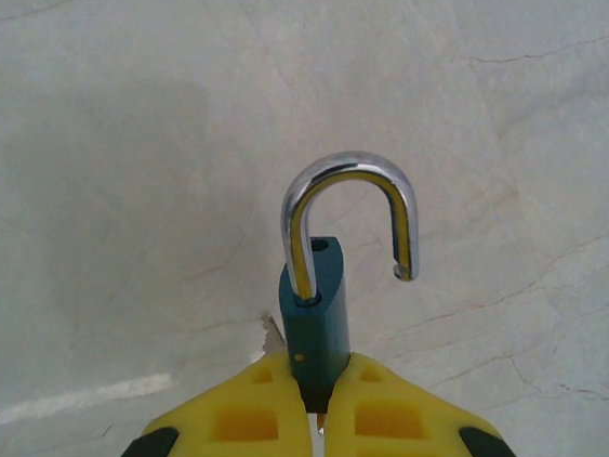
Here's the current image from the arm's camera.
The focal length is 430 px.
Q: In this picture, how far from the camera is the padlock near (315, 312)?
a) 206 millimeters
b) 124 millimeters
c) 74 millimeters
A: c
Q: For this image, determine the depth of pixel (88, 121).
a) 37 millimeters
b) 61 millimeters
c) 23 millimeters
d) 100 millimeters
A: d
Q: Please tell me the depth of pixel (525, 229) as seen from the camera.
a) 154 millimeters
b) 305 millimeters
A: a
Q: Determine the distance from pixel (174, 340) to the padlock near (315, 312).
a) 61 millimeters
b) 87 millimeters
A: a
